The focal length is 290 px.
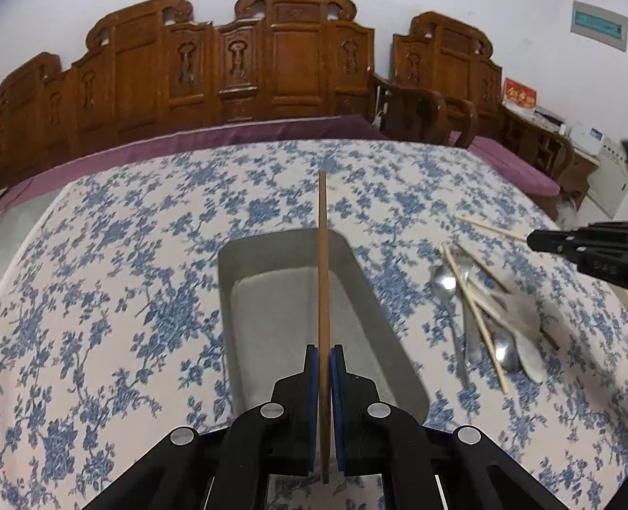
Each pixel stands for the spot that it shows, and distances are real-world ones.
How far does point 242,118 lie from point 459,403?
123.7cm

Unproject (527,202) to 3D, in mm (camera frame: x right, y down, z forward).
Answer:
(484, -134, 526)

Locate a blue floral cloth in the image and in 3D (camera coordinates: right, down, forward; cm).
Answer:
[113, 268], at (-25.6, 1.1, 30.6)

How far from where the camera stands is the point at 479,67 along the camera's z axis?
115.1 cm

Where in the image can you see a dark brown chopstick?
(323, 263)

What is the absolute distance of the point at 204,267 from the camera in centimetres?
31.7

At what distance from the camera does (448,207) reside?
1.486 feet

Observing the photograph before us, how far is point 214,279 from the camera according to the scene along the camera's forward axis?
0.997ft

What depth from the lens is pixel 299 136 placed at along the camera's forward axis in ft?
3.206

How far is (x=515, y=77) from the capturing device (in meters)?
1.185

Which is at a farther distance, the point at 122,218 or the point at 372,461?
the point at 122,218

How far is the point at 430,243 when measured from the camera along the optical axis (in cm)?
37.1

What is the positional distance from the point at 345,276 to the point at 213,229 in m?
0.192

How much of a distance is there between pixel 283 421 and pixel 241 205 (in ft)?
1.234

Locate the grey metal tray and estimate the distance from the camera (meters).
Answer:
[273, 319], 0.265 meters

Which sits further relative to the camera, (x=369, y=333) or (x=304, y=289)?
(x=304, y=289)

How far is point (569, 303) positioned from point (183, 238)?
0.560 metres

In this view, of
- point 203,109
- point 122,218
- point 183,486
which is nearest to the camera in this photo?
point 183,486

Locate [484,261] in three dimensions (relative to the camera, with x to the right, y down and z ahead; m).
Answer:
(0.235, 0.005, 0.352)

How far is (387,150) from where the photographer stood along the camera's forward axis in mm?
622
